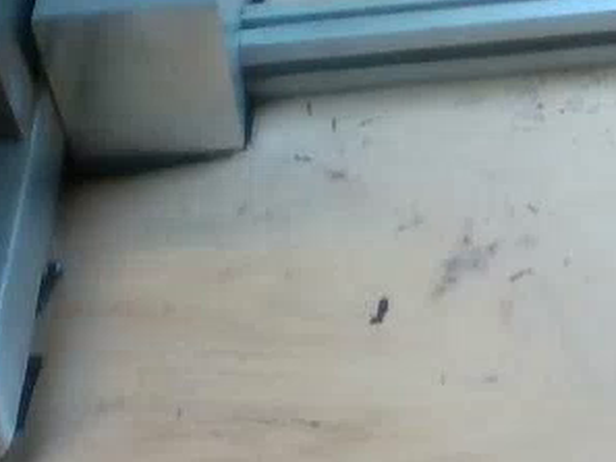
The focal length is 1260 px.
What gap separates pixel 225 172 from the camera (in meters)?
0.564

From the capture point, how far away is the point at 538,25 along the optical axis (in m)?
0.567

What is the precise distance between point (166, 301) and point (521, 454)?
0.157 m

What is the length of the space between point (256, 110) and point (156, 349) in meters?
0.145

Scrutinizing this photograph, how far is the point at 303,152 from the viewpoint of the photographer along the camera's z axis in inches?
22.31

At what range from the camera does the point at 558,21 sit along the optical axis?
0.565 m

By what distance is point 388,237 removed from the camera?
0.524 metres

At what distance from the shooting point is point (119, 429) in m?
0.469

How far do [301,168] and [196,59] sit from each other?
6.9 cm

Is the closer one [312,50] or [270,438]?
[270,438]

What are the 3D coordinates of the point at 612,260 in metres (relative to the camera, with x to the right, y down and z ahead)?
(0.117, 0.012, 0.501)

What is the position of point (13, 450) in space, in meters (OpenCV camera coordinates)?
(-0.111, 0.083, 0.468)

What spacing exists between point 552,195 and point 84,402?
8.19 inches

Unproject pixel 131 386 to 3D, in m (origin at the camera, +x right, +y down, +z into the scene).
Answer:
(-0.068, 0.060, 0.484)

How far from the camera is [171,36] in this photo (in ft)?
1.708

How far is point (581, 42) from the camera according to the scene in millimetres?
576

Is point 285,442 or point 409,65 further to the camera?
point 409,65

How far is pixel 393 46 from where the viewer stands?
1.883ft

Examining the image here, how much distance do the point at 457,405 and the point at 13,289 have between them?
0.169 m

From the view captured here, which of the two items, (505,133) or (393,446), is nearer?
(393,446)

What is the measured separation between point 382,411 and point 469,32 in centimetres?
19.1
